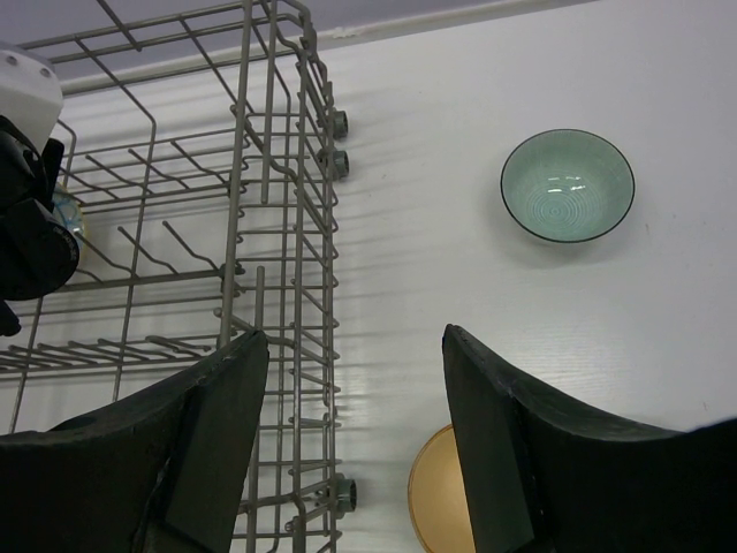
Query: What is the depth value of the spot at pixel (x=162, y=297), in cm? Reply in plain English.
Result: From the lens, the spot at pixel (x=162, y=297) is about 47.8 centimetres away.
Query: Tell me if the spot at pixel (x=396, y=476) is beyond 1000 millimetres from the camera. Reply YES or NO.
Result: NO
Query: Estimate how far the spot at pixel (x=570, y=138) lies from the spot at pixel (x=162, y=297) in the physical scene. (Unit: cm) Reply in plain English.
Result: Measured point to point, the spot at pixel (x=162, y=297) and the spot at pixel (x=570, y=138) are 43.2 centimetres apart.
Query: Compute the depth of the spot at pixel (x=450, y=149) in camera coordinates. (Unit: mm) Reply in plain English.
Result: The distance between the lens and the spot at pixel (x=450, y=149) is 489 millimetres.
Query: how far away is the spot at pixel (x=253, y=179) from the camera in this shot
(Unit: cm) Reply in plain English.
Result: Relative to the camera, the spot at pixel (x=253, y=179) sits at a depth of 50.2 centimetres.
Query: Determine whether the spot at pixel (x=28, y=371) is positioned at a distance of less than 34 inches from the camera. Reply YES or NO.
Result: YES
